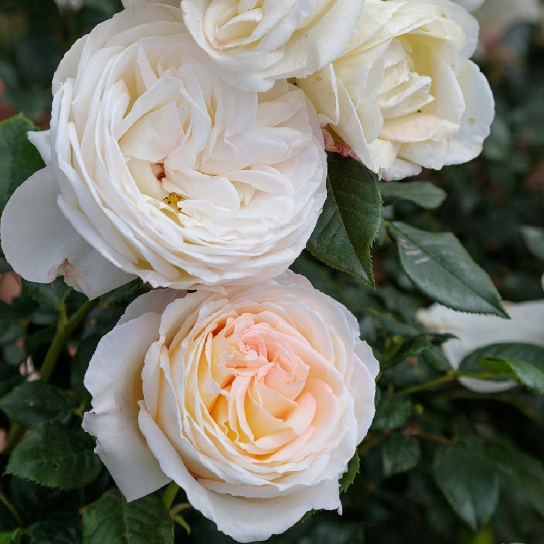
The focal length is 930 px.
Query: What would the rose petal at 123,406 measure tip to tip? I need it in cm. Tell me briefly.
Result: Roughly 5.5 cm.
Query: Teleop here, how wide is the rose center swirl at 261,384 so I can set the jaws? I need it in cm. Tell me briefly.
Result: Around 4.5 cm across.
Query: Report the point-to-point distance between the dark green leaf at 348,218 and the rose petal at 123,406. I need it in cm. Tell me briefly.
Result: Roughly 9.8 cm.
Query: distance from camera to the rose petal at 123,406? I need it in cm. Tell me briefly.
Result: Maybe 29.9 cm.
